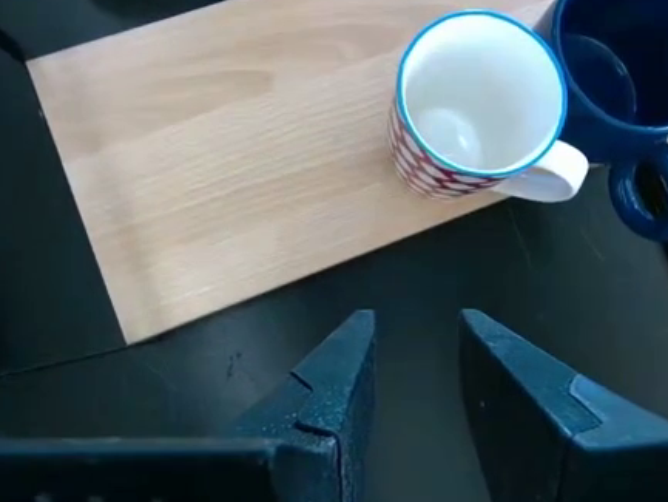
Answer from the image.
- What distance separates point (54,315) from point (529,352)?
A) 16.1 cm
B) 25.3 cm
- B
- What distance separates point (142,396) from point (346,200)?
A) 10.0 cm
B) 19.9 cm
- B
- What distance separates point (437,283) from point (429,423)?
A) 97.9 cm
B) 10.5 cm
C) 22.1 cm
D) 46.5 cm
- B
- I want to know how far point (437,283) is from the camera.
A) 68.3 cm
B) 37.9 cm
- B
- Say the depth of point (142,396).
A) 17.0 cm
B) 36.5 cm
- B
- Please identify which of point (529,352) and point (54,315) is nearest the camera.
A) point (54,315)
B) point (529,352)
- B
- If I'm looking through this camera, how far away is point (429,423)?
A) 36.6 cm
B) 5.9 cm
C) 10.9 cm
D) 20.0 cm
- A
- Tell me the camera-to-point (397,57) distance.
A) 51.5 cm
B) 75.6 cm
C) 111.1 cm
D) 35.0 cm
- D
